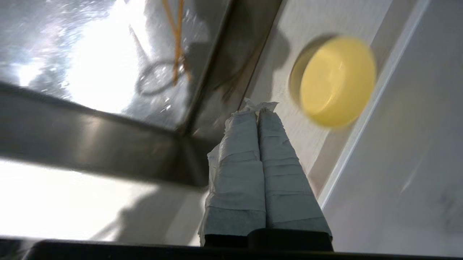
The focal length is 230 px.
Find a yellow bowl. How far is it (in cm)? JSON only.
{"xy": [336, 81], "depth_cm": 34.7}
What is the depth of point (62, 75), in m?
0.42
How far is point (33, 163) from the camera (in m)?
0.26
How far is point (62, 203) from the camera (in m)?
0.29
